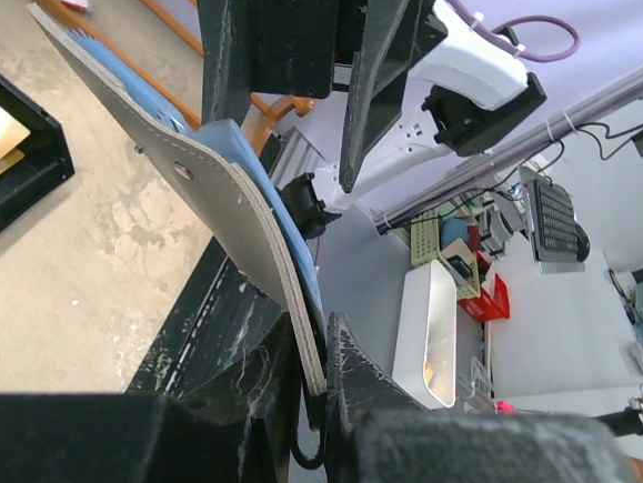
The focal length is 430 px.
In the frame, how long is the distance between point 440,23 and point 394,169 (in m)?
0.263

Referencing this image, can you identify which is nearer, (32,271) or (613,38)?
(32,271)

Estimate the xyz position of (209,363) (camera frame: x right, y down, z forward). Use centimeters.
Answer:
(-14.5, 15.9, 56.3)

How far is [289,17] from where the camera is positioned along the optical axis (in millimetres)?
192

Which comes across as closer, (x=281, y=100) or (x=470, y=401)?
(x=281, y=100)

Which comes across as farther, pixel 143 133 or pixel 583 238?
pixel 583 238

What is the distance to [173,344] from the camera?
54.6cm

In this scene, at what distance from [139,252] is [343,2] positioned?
0.461m

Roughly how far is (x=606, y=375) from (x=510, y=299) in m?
0.978

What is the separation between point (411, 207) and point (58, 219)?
2.293 feet

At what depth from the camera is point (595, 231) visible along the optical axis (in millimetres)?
2783

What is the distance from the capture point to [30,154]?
49.3 cm

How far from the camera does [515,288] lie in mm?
3356

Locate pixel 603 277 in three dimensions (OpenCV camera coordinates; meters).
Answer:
(1.913, 0.241, 2.822)

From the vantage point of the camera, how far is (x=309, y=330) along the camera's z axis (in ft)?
0.337

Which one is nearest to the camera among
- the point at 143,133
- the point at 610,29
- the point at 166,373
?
the point at 143,133

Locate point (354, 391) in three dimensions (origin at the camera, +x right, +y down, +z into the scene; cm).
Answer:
(0.6, 2.9, 8.3)

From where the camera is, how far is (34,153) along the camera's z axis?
1.615 feet

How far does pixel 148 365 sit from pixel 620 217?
3.041 meters

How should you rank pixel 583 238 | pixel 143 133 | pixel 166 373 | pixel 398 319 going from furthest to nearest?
pixel 583 238 → pixel 398 319 → pixel 166 373 → pixel 143 133

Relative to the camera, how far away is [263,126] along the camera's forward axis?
2.759 feet

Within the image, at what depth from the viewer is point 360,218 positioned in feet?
3.234

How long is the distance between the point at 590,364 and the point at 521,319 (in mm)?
647
